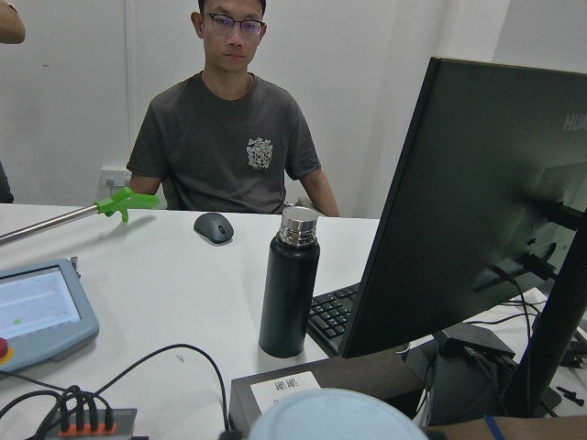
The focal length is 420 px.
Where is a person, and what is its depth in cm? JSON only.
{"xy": [224, 138], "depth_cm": 122.9}
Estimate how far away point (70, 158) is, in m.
2.093
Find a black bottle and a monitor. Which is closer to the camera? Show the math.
Black bottle: at (289, 285), depth ≈ 57.7 cm
Monitor: at (486, 201), depth ≈ 43.3 cm
Comparison: 43.3 < 57.7
Closer to the camera: monitor
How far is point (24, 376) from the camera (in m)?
0.544
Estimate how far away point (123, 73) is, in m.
1.967
